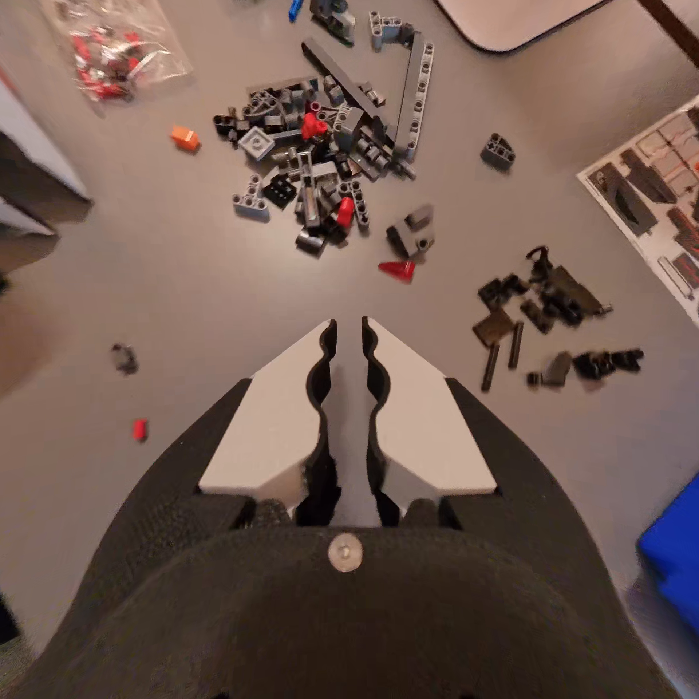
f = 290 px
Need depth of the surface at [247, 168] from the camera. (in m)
Maybe 0.196 meters.
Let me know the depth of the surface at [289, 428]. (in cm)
Looks like 7.7 centimeters.
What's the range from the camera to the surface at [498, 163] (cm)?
The camera is 20.6 centimeters from the surface at [498, 163].
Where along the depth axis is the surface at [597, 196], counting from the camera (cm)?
Roughly 21.0 centimeters from the viewpoint.
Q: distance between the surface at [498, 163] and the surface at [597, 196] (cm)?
~7.6 centimeters
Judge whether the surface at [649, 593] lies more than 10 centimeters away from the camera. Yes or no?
yes
